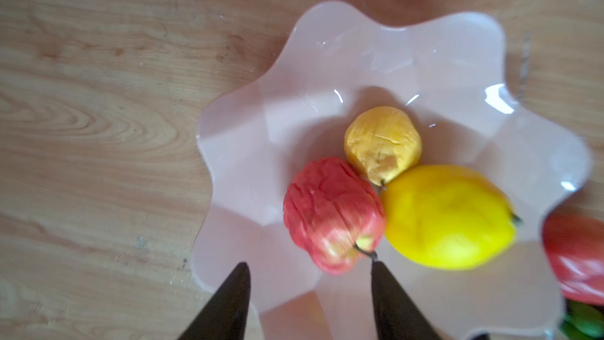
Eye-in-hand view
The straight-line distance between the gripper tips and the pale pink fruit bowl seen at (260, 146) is 10 cm.
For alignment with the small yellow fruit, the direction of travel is right.
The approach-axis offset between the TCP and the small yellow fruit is 8 cm.
